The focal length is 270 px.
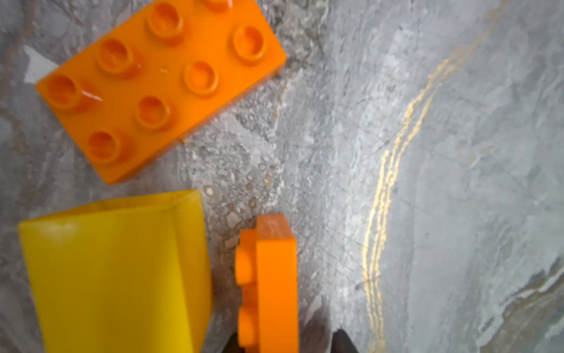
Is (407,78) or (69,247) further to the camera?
(407,78)

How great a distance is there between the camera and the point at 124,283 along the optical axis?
61 millimetres

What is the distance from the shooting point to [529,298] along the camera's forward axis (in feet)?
0.34

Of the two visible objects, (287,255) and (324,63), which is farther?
(324,63)

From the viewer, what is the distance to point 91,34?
3.38 inches

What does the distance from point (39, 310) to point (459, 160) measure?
13.1 cm

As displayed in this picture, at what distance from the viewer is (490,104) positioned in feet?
0.32

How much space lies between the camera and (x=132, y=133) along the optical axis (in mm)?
79

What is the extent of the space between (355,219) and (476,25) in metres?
0.08

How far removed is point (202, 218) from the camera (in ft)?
0.29

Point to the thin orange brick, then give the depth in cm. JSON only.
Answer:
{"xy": [277, 278], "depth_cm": 6.3}

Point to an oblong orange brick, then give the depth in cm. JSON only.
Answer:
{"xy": [161, 66], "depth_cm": 7.9}

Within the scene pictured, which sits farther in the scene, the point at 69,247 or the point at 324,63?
the point at 324,63

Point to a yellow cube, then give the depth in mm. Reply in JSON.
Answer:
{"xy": [115, 290], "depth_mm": 61}

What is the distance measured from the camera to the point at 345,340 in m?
0.08

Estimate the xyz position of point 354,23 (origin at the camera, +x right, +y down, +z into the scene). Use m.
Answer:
(0.024, -0.047, 0.092)

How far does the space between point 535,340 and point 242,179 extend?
0.14 m

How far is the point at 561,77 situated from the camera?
0.328 ft

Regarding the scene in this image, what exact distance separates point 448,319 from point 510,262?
1.28 inches

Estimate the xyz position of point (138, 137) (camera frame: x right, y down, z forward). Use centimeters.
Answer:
(-4.1, -1.0, 7.9)
